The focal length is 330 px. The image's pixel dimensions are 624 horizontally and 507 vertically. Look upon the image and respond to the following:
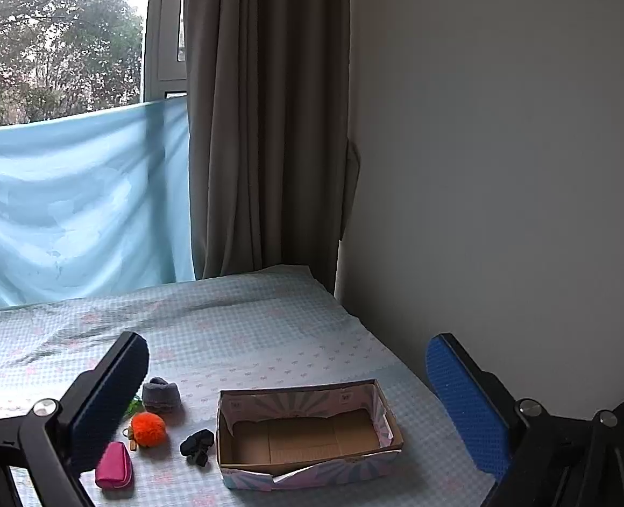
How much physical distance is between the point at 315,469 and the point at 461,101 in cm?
78.3

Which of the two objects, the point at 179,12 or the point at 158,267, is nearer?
the point at 179,12

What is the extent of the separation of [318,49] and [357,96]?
198mm

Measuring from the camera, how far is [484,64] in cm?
54.7

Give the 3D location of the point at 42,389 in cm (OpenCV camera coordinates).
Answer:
(-64.4, 34.5, 54.8)

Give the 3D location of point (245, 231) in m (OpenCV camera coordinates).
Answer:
(-0.224, -0.075, 1.088)

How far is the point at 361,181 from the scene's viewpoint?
3.459 ft

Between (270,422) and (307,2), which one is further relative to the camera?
(307,2)

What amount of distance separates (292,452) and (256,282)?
1.909 ft

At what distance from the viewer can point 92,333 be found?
0.747m

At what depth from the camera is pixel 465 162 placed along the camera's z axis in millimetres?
677

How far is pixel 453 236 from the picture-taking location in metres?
0.751

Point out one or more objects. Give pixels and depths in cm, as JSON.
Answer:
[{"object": "open cardboard box", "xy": [305, 435], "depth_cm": 58.3}, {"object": "orange pom-pom", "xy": [149, 429], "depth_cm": 50.7}, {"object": "grey slipper", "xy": [161, 395], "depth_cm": 57.2}, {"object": "wall", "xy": [527, 142], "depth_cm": 51.6}, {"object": "pink pouch", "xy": [113, 466], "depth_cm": 42.6}]

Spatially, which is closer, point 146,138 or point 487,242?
point 487,242

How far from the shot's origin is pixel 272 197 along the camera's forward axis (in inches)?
43.15

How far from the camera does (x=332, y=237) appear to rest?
120.1 cm

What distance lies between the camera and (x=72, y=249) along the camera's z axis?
0.990 meters

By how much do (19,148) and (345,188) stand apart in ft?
3.869
